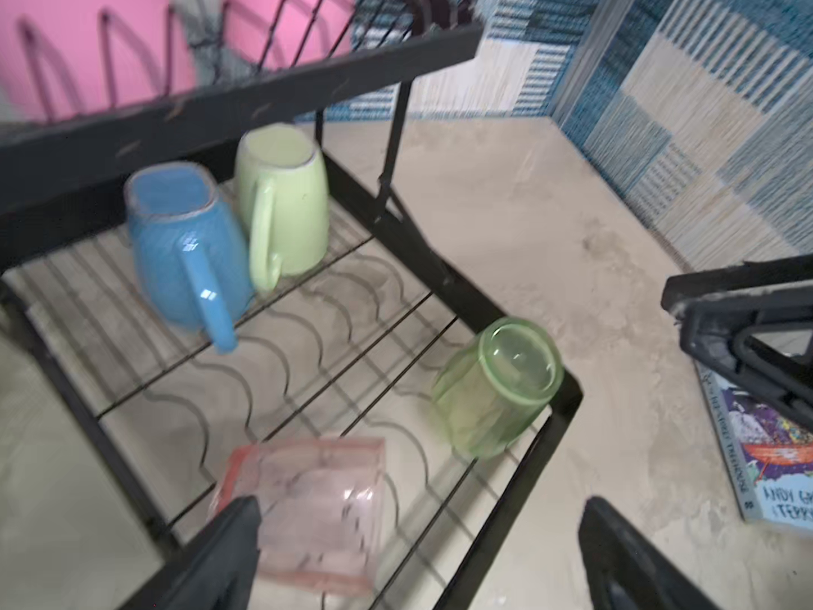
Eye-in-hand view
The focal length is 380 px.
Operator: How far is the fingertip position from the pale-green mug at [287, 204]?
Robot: About 26.1 centimeters
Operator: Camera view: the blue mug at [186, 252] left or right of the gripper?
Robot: Left
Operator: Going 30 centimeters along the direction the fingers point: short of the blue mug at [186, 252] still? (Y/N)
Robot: N
